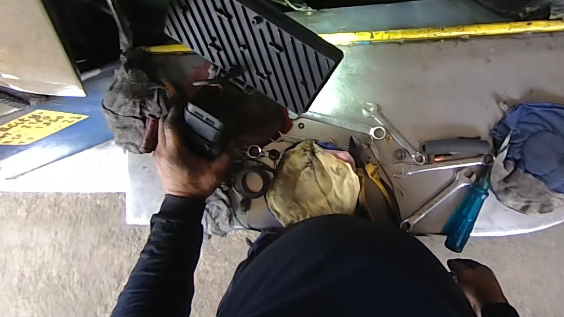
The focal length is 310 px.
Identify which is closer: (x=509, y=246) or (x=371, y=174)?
(x=371, y=174)

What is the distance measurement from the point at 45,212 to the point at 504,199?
78.50 inches

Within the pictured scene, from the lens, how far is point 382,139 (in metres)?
0.505

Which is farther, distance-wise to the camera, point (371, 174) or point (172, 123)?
point (371, 174)

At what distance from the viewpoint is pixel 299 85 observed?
1.297 ft

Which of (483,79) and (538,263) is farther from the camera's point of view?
(538,263)

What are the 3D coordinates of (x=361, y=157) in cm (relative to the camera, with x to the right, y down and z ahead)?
(12.7, -0.2, 50.0)

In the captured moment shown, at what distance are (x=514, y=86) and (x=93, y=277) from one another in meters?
1.847

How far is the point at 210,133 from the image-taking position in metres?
0.424

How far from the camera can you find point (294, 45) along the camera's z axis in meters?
0.363

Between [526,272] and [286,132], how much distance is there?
1.273 meters

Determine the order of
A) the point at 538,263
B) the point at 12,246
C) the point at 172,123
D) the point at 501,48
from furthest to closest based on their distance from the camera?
the point at 12,246 → the point at 538,263 → the point at 501,48 → the point at 172,123

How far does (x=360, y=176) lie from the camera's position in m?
0.500

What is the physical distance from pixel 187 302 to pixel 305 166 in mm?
269

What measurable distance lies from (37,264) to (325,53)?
2.001 metres

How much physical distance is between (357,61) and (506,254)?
1.188 m

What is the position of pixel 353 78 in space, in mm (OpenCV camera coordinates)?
(120, -134, 520)

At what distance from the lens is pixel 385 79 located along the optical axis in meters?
0.509

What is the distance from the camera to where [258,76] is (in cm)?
40.5

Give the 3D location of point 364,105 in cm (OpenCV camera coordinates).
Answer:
(13.6, -8.8, 51.4)

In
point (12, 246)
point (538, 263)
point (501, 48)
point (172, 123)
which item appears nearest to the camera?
point (172, 123)

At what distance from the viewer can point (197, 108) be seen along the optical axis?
1.346ft

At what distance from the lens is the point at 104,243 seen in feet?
5.117
